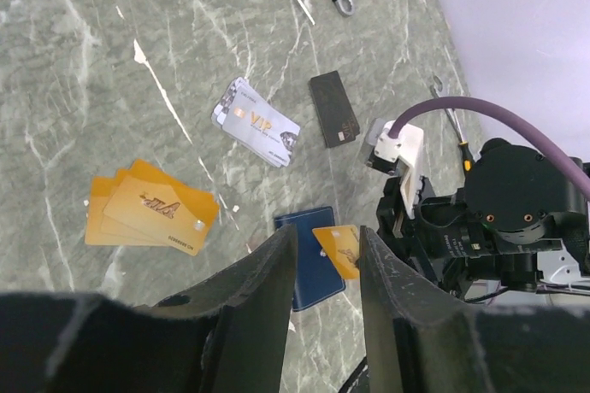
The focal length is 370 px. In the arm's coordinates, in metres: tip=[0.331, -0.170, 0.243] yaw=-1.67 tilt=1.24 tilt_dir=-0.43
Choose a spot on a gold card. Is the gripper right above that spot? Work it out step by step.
Gold card: at (103, 184)
Where the gripper would land: (151, 252)
Gap right in the picture: about -0.043 m
Gap up in the picture: about 0.053 m
Picture right, in the arm's axes = (cos(yaw), sin(yaw)) = (cos(-1.67), sin(-1.67)) = (-0.099, -0.995)
Picture up, in the arm's axes = (-sin(yaw), cos(yaw)) = (0.995, -0.099)
Move = gap right * picture right + gap up * picture up = -0.043 * (-0.099, -0.995) + 0.053 * (0.995, -0.099) = (0.057, 0.038) m
Goal = tip + move = (0.331, -0.170) + (0.057, 0.038) = (0.388, -0.132) m
Distance to move = sqrt(0.057^2 + 0.038^2) = 0.069 m
Lined up (within 0.02 m)? 0.069 >= 0.02, so no
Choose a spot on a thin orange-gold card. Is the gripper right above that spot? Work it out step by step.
Thin orange-gold card: at (163, 208)
Where the gripper would land: (151, 252)
Gap right in the picture: about 0.005 m
Gap up in the picture: about 0.039 m
Picture right, in the arm's axes = (cos(yaw), sin(yaw)) = (cos(-1.67), sin(-1.67)) = (-0.099, -0.995)
Picture up, in the arm's axes = (-sin(yaw), cos(yaw)) = (0.995, -0.099)
Move = gap right * picture right + gap up * picture up = 0.005 * (-0.099, -0.995) + 0.039 * (0.995, -0.099) = (0.038, -0.009) m
Goal = tip + move = (0.331, -0.170) + (0.038, -0.009) = (0.369, -0.179) m
Distance to move = sqrt(0.038^2 + (-0.009)^2) = 0.039 m
Lined up (within 0.02 m)? 0.039 >= 0.02, so no
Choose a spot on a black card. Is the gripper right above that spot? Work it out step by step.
Black card: at (337, 119)
Where the gripper would land: (151, 252)
Gap right in the picture: about 0.205 m
Gap up in the picture: about 0.183 m
Picture right, in the arm's axes = (cos(yaw), sin(yaw)) = (cos(-1.67), sin(-1.67)) = (-0.099, -0.995)
Picture up, in the arm's axes = (-sin(yaw), cos(yaw)) = (0.995, -0.099)
Move = gap right * picture right + gap up * picture up = 0.205 * (-0.099, -0.995) + 0.183 * (0.995, -0.099) = (0.162, -0.222) m
Goal = tip + move = (0.331, -0.170) + (0.162, -0.222) = (0.493, -0.392) m
Distance to move = sqrt(0.162^2 + (-0.222)^2) = 0.275 m
Lined up (within 0.02 m)? 0.275 >= 0.02, so no
